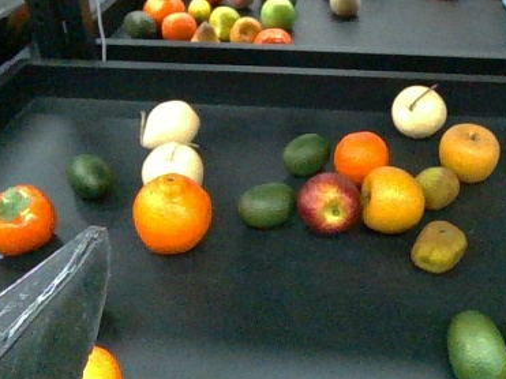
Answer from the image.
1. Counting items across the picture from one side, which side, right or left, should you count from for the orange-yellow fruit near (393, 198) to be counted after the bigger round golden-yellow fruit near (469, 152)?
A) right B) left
A) right
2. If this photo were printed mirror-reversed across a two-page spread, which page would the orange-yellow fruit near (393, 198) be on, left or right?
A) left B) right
A) left
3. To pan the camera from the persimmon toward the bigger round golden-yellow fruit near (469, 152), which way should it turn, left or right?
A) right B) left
A) right
